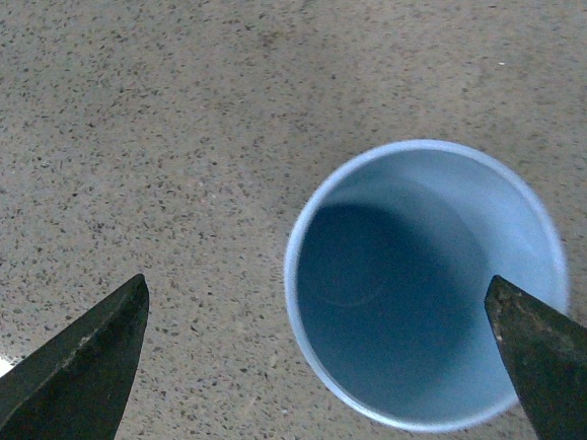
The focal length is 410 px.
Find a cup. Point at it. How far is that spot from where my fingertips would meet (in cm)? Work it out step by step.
Where the fingertips would meet: at (311, 289), depth ≈ 10.2 cm
Cup: at (399, 243), depth ≈ 20.7 cm
Ahead = object depth - fingertip depth = 20.7 - 10.2 = 10.5 cm
Right of the fingertips ≈ 5.4 cm
Down from the fingertips ≈ -0.1 cm
Total distance = sqrt(ahead^2 + right^2 + down^2) = sqrt(10.5^2 + 5.4^2 + (-0.1)^2) = 11.8 cm
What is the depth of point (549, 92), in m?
0.225
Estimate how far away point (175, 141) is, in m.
0.214
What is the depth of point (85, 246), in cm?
20.4
